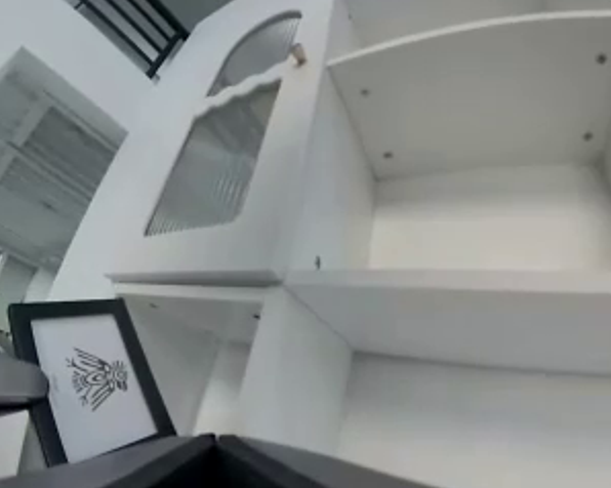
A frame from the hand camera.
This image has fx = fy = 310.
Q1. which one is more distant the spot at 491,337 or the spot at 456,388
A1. the spot at 456,388

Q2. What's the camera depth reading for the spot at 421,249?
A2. 482 mm

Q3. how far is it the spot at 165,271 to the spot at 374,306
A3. 219 mm

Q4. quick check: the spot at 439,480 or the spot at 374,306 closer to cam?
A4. the spot at 374,306

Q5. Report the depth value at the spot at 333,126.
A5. 395 mm

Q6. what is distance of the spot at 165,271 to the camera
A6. 313 mm

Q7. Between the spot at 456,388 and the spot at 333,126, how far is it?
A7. 361 mm

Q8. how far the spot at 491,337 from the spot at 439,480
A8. 197 mm

